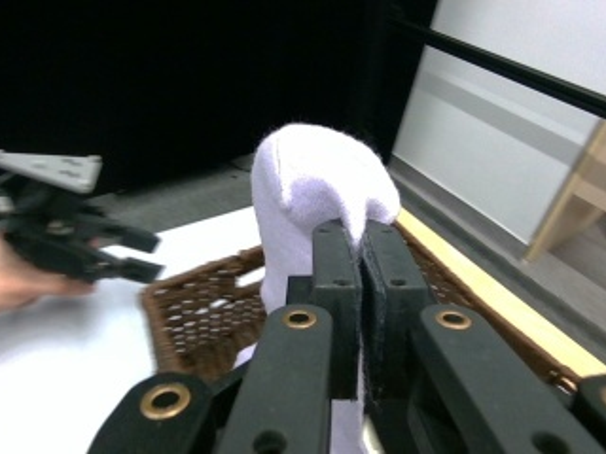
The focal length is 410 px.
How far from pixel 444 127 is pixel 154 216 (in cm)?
117.9

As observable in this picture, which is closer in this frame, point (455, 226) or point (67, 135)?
point (67, 135)

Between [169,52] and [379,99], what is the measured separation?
2.499ft

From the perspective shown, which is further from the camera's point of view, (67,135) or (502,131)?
(502,131)

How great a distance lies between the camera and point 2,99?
3.712ft

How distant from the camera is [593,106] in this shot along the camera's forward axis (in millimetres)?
937

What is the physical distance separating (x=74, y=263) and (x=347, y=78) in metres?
1.390

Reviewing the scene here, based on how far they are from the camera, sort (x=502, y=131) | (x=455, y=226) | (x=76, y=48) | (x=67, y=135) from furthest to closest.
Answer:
(x=455, y=226)
(x=502, y=131)
(x=67, y=135)
(x=76, y=48)

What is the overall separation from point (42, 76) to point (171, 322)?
1.107 metres

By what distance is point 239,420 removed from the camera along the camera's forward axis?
49 mm

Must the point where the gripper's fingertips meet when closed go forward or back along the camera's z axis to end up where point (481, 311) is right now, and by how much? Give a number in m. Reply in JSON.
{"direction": "forward", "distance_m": 0.251}

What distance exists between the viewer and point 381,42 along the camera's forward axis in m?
1.414

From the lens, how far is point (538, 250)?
149.4cm

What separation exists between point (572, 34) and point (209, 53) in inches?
43.80

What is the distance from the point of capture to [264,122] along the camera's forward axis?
5.543ft

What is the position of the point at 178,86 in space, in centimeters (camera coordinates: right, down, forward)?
(-41.5, -47.4, 139.4)

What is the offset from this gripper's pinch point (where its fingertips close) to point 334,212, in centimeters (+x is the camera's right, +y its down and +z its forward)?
(-0.4, -1.0, 0.0)

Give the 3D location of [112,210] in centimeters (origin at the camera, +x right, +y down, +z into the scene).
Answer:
(-69.3, -5.9, 152.4)

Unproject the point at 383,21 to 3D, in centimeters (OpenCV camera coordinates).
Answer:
(27.1, -69.0, 136.8)

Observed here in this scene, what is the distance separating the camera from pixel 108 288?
47.8cm

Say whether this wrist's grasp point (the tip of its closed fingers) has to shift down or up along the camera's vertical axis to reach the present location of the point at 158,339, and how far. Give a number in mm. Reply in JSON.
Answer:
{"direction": "down", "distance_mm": 77}

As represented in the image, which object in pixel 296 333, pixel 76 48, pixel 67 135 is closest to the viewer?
pixel 296 333

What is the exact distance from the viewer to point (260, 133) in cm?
171.7

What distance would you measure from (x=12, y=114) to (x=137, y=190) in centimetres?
52.4

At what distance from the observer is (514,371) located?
5.6cm

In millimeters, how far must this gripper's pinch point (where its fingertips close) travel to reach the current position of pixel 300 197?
20
